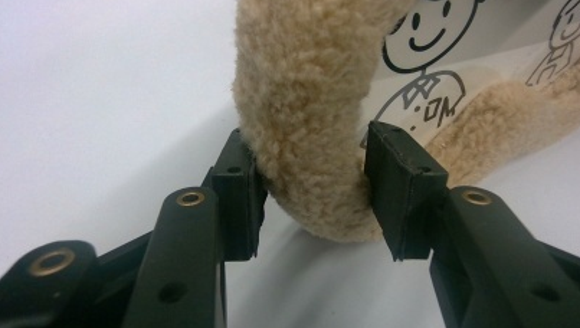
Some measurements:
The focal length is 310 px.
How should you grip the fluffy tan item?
Close your fingers gently around the plush part, since it looks soft and should compress easily.
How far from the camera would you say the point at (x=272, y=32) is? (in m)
0.069 metres.
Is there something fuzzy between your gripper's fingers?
Yes, there is.
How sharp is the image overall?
Slightly soft and grainy
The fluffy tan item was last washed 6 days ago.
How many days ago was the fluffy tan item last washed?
6 days ago
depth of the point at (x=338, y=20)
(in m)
0.066 metres.
